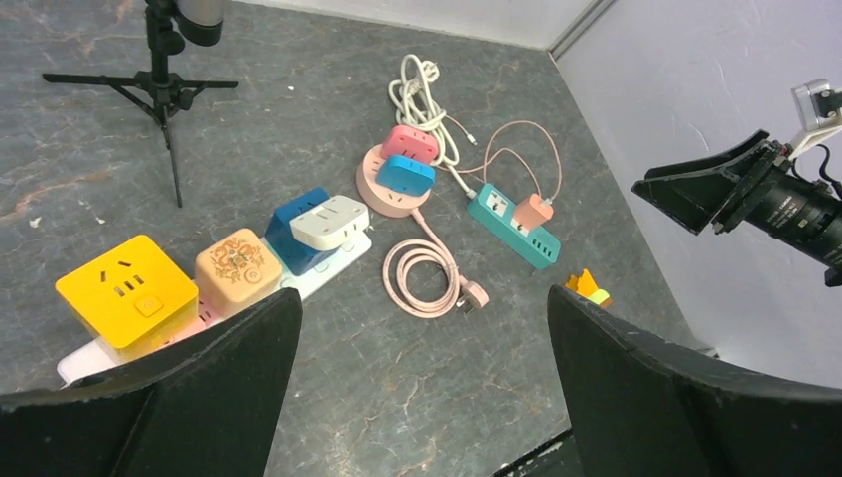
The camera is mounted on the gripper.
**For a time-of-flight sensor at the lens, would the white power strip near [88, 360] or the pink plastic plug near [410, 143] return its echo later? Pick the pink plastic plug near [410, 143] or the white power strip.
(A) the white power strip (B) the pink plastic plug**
(B)

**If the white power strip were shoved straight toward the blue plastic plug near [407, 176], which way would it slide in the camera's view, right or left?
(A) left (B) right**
(B)

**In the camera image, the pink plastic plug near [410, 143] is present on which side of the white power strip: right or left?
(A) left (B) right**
(B)

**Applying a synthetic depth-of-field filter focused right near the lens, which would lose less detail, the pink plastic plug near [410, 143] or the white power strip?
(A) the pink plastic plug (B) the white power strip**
(B)

